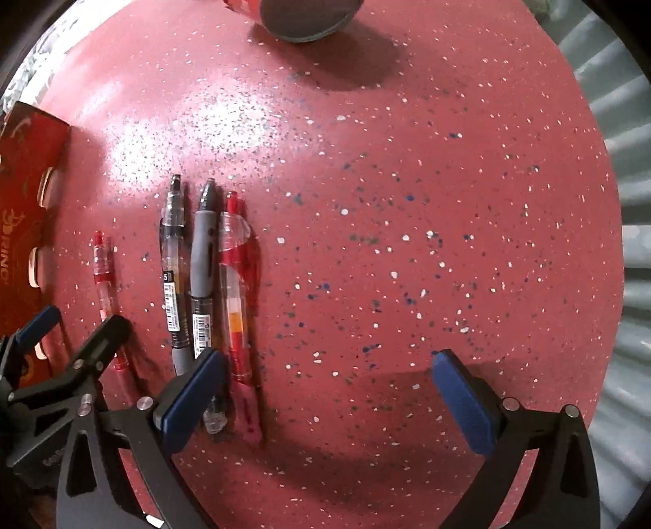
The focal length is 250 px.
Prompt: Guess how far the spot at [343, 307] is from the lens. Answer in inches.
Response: about 4.4 in

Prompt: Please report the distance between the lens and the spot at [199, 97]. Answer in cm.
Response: about 10.5 cm

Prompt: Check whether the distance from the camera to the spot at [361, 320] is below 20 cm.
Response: yes

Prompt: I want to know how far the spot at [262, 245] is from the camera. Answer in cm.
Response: about 11.1 cm

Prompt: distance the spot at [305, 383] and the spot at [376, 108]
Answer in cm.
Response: about 14.2 cm

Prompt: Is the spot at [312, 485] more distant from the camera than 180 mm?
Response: no

